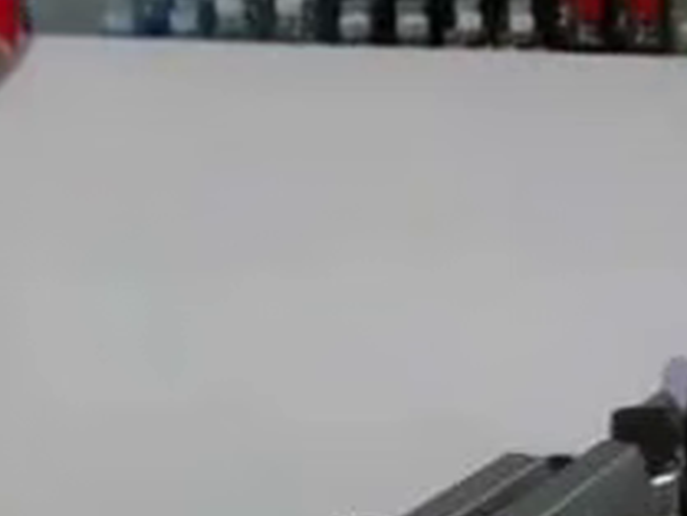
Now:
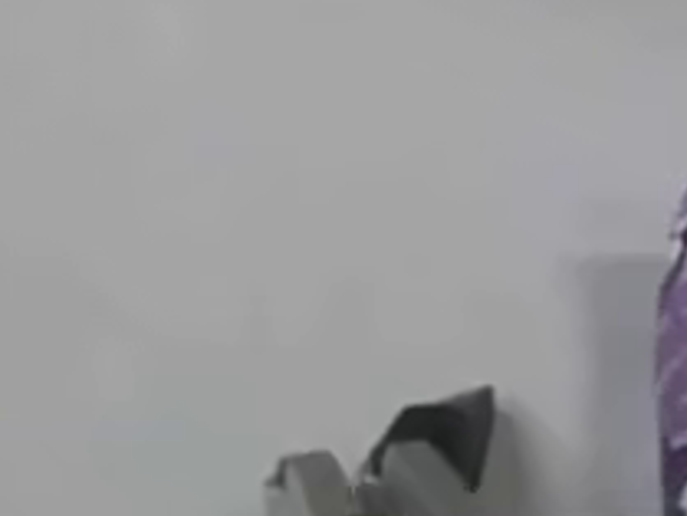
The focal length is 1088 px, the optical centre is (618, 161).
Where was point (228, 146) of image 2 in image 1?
[143, 488]
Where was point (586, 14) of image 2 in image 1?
[512, 234]
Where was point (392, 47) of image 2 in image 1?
[311, 317]
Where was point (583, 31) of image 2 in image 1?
[513, 254]
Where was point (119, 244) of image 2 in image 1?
out of view
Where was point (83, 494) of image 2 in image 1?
out of view
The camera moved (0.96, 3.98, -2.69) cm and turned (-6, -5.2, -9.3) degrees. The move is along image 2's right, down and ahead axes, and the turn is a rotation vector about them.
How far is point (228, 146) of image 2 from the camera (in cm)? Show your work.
In image 1: (143, 488)
Lens distortion: small
Corrected for the turn = (143, 488) rotated by (6, 5.2, 9.3) degrees = (230, 290)
Shift in y = 290 − 146 = 144 px
Pixels from centre = 290 − 161 = 129 px
Depth = (focal length × move down − pixels from centre × move ahead) ÷ shift = (1088 × 3.98 − 129 × (-2.69)) ÷ 144 = (4330.24 − (-347.01)) ÷ 144 = 4677.25 ÷ 144 = 32.5 cm
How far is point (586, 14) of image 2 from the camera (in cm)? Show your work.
In image 1: (512, 234)
Lens distortion: small
Corrected for the turn = (512, 234) rotated by (6, 5.2, 9.3) degrees = (610, 110)
Shift in y = 110 − 14 = 96 px
Pixels from centre = 110 − 161 = -51 px
Depth = (focal length × move down − pixels from centre × move ahead) ÷ shift = (1088 × 3.98 − (-51) × (-2.69)) ÷ 96 = (4330.24 − 137.19) ÷ 96 = 4193.05 ÷ 96 = 43.7 cm
